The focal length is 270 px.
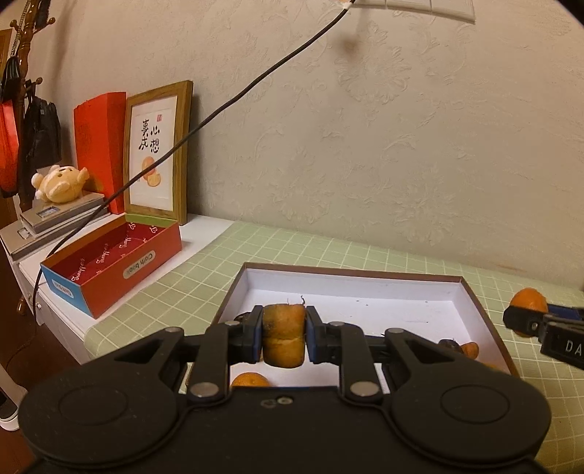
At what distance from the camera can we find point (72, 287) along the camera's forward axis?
0.293m

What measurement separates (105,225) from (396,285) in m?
0.559

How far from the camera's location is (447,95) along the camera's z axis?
1.204 feet

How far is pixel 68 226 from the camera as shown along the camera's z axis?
561 millimetres

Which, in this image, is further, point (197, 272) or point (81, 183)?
point (81, 183)

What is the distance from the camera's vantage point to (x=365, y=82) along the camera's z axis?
41.6 centimetres

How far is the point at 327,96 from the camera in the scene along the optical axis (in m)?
0.455

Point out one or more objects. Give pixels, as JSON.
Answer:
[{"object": "red open box", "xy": [113, 263]}]

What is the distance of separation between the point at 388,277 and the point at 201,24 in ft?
2.218

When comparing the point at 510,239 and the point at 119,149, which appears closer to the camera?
the point at 510,239

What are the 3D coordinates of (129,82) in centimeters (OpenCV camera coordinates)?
(-46.7, -48.9, 60.0)

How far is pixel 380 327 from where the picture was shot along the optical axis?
0.320 metres

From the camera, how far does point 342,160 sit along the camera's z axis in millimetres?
500

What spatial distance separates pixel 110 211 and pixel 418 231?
2.703 feet

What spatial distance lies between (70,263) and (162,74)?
0.514 meters

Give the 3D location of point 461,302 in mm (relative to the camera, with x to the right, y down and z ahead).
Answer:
(253, 80, 330)

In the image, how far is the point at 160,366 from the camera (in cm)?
6.7

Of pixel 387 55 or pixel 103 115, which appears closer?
pixel 387 55
